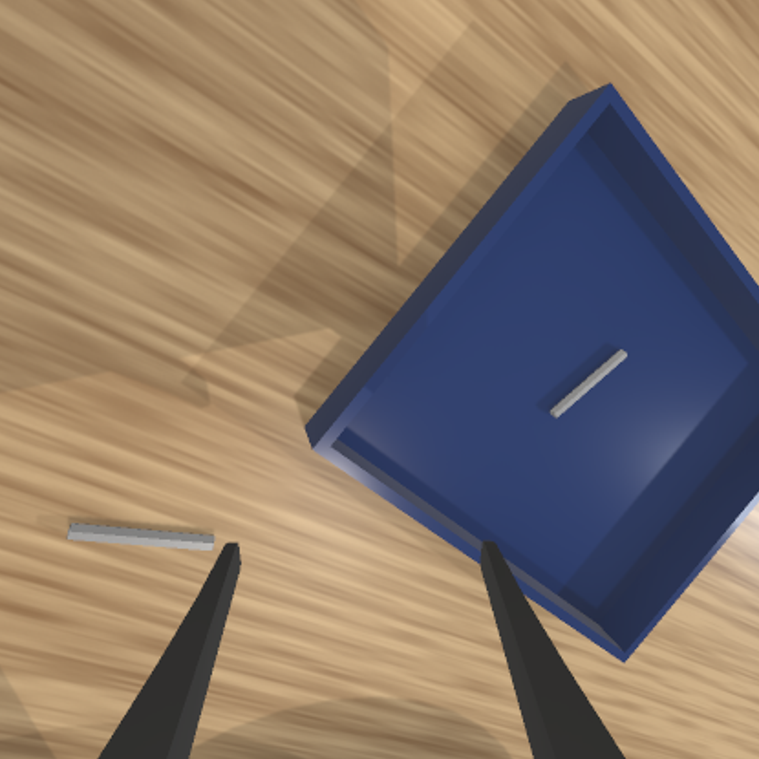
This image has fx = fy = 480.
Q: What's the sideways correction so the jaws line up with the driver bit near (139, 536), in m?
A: 0.061 m left.
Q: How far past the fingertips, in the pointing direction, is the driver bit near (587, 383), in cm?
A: About 6.2 cm.
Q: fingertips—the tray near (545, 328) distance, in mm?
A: About 91 mm.
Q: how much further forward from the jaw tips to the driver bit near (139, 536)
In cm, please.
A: About 2.5 cm.
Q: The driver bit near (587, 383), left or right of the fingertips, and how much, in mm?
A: 74 mm right.
